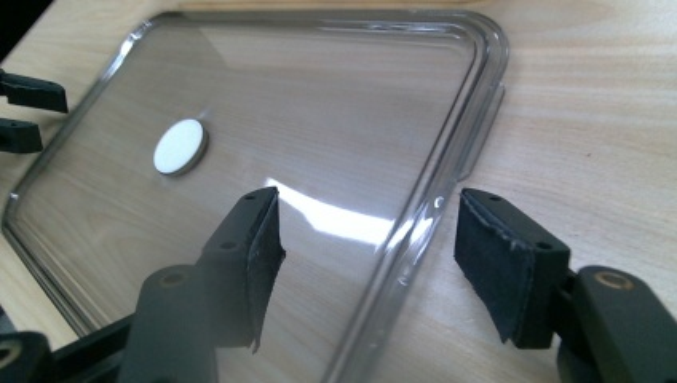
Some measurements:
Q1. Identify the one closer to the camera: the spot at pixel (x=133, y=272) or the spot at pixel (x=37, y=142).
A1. the spot at pixel (x=133, y=272)

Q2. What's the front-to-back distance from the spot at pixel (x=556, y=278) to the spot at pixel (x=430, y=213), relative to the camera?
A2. 2.4 in

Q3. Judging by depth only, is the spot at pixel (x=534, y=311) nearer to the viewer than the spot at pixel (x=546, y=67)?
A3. yes

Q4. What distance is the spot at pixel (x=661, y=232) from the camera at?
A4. 3.9 in

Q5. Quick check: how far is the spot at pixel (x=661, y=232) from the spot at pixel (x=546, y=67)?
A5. 2.8 in

